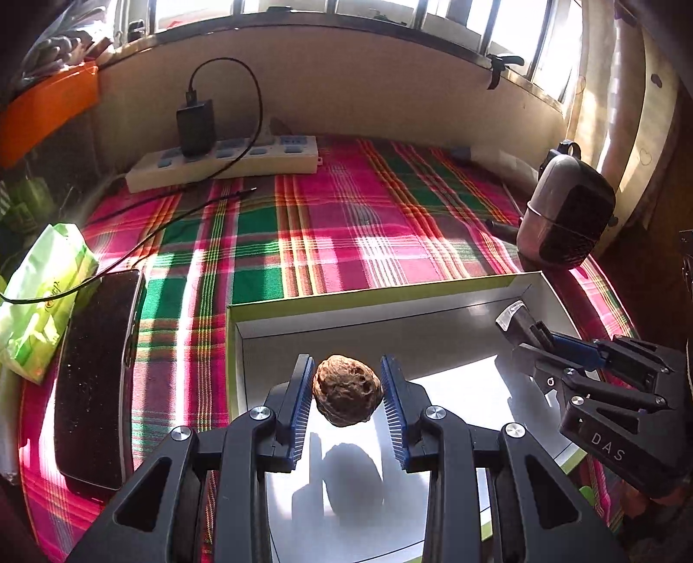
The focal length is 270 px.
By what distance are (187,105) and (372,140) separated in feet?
0.982

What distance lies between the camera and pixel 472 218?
29.0cm

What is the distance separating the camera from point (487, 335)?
18.2 cm

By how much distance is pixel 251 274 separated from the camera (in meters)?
0.190

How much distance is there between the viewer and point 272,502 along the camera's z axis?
0.331 feet

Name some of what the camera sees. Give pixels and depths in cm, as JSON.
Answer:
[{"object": "wrinkled brown walnut", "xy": [346, 389], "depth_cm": 10.1}, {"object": "black cylinder", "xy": [517, 320], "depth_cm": 15.2}, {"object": "shallow white cardboard box", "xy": [368, 310], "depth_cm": 16.4}]

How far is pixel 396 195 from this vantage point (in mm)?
292

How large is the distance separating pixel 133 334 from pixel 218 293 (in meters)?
0.072

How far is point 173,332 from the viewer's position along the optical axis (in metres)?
0.152

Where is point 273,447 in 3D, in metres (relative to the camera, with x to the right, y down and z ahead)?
(-0.021, 0.044, 0.066)

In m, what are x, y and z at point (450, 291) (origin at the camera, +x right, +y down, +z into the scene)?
(0.070, -0.002, 0.170)

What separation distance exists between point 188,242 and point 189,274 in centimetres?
4.1

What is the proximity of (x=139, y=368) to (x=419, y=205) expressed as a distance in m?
0.307

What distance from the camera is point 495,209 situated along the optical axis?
31.8 centimetres

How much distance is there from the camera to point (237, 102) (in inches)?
11.94

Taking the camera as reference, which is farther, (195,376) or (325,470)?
(195,376)

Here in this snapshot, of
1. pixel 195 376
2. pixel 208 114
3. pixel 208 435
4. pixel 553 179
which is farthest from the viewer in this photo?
pixel 208 114

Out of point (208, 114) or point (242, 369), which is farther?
point (208, 114)
